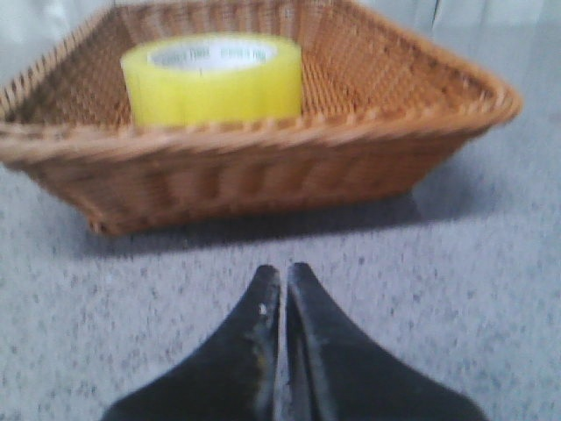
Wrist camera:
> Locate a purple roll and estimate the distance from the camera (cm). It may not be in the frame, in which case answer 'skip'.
skip
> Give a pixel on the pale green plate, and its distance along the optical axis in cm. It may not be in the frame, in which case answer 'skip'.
skip
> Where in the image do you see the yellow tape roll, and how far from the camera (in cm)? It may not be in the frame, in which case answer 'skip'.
[212, 78], 22.2 cm
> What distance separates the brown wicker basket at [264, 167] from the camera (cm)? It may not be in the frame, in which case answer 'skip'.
About 18.2 cm.
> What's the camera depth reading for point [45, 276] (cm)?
About 19.1 cm.
